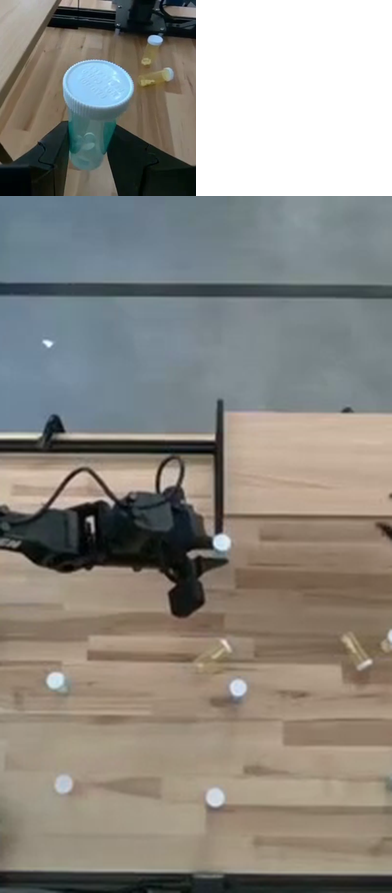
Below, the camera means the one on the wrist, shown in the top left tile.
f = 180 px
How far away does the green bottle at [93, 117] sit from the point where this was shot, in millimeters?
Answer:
67 mm
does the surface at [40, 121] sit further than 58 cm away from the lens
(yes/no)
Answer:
no
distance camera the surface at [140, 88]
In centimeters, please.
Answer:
34.6 cm
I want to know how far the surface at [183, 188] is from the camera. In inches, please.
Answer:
1.8 in
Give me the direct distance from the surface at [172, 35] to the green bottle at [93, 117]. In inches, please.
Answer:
18.6 in
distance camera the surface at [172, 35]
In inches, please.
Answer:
18.4 in
